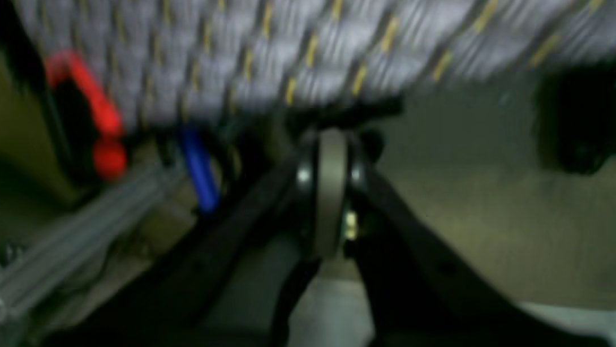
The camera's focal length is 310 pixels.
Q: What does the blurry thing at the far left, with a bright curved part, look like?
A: It looks like a red and black tool handle or grip, though it is too blurred to be sure.
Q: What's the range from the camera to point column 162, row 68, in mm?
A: Point column 162, row 68 sits 186 mm from the camera.
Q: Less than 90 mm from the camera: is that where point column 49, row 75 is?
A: no
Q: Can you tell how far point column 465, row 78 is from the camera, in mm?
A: Point column 465, row 78 lies at roughly 131 mm from the camera.
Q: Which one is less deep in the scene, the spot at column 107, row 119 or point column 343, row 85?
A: Of point column 343, row 85 and the spot at column 107, row 119, the one nearer the lens is point column 343, row 85.
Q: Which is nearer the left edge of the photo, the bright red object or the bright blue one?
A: The bright red object is nearer the left edge, with the blue one to its right.
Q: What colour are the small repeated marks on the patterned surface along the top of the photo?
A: Yellow
